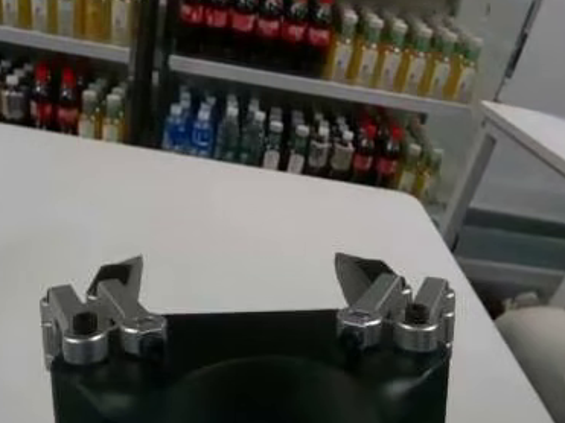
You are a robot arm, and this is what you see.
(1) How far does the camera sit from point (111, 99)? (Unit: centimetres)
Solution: 143.0 cm
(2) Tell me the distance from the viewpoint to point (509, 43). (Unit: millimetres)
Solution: 1365 mm
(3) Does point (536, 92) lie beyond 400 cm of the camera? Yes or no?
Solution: no
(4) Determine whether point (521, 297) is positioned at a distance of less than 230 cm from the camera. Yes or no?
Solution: yes
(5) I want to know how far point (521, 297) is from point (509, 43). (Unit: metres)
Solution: 0.747 m
